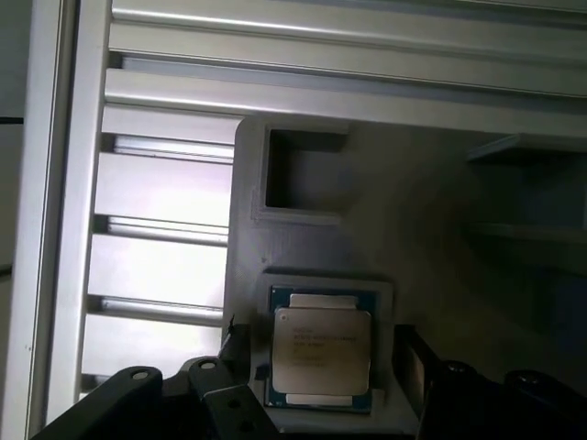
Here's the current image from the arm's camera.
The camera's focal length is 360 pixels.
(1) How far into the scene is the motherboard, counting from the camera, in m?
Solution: not found
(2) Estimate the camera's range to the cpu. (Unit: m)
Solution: 0.155
